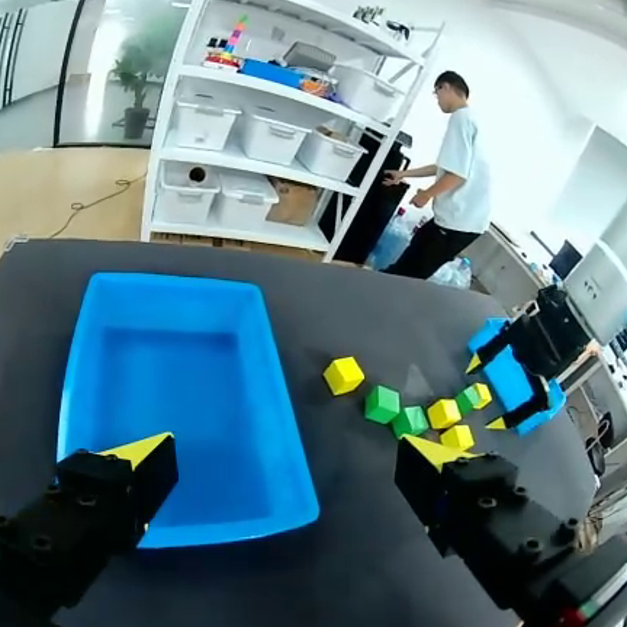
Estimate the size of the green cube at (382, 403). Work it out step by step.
Real span ≈ 4.2 cm
Endpoints: (377, 422), (388, 387)
Span in the image = √((388 - 377)² + (422 - 387)²) = 37 px
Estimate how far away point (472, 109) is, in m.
0.918
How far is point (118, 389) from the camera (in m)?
0.249
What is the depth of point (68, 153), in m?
1.960
